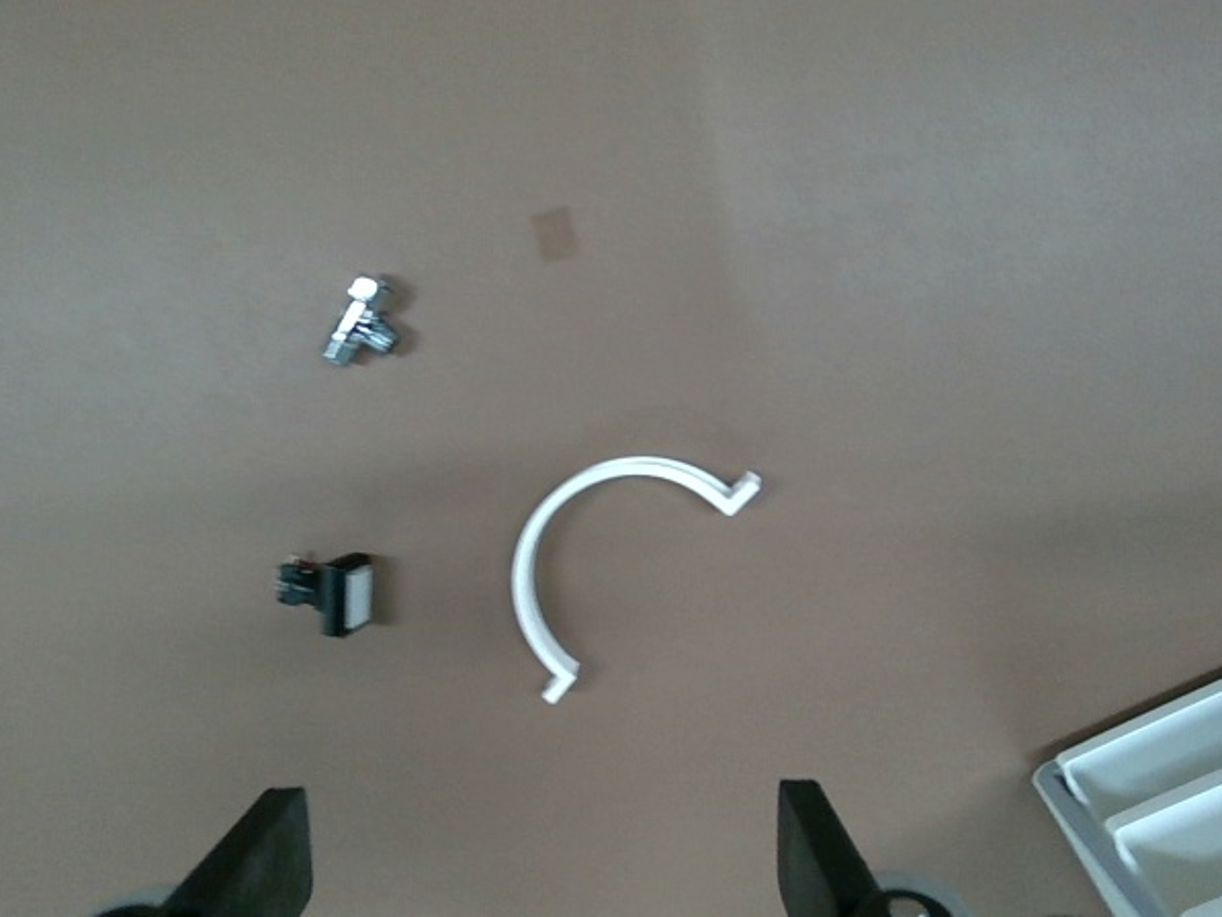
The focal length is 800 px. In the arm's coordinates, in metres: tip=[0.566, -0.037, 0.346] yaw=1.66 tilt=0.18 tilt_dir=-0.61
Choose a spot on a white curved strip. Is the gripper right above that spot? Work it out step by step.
White curved strip: at (725, 496)
Spot straight below the gripper: (644, 475)
Error right in the image ≈ 0.050 m
Error up in the image ≈ -0.011 m
Image right, in the arm's axes = (cos(yaw), sin(yaw)) = (cos(1.66), sin(1.66)) = (-0.089, 0.996)
Image up, in the arm's axes = (-sin(yaw), cos(yaw)) = (-0.996, -0.089)
Move = error right × image right + error up × image up = 0.050 × (-0.089, 0.996) + (-0.011) × (-0.996, -0.089) = (0.007, 0.051) m
Goal = tip + move = (0.566, -0.037) + (0.007, 0.051) = (0.573, 0.014) m
Distance to move = √(0.007² + 0.051²) = 0.051 m
Lined up (within 0.02 m)? 0.051 ≥ 0.02, so no
